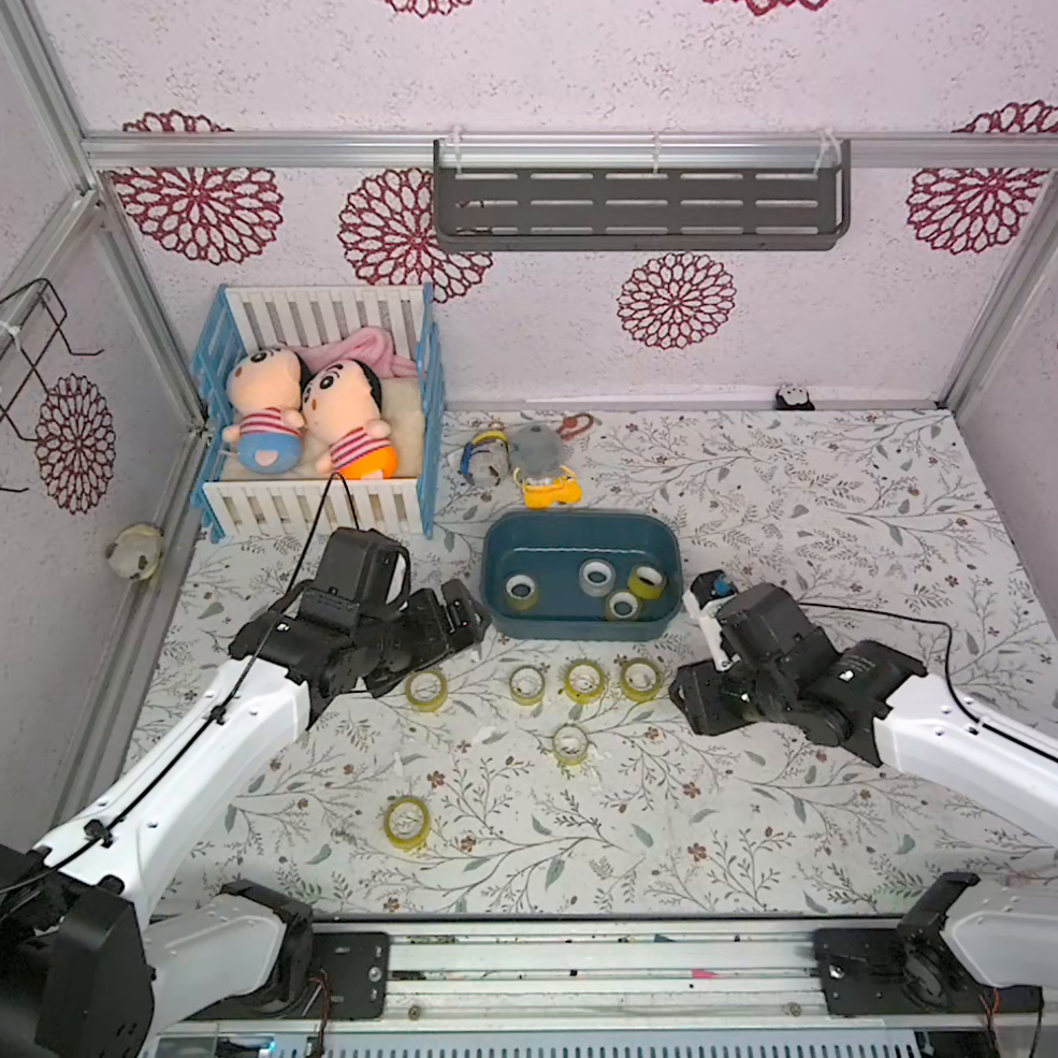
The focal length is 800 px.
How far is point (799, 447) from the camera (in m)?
1.20
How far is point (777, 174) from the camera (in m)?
0.99
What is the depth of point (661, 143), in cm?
93.3
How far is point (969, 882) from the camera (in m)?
0.67
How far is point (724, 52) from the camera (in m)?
0.89
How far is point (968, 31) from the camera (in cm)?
87.6
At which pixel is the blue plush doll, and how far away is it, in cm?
(266, 386), 107.4 cm
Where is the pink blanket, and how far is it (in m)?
(375, 346), 1.126 m
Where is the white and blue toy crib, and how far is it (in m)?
(327, 403), 1.047 m
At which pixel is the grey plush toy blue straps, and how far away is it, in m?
(486, 458), 1.110 m
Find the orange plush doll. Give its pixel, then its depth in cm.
(343, 401), 104.7 cm
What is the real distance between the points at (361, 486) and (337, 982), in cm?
54.1
